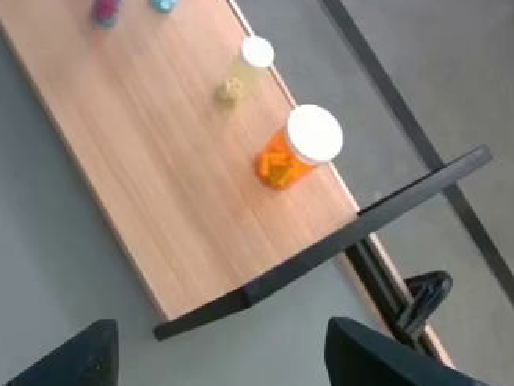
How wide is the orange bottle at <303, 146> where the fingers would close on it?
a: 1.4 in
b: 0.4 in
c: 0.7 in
a
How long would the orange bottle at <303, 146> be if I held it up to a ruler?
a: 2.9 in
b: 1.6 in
a
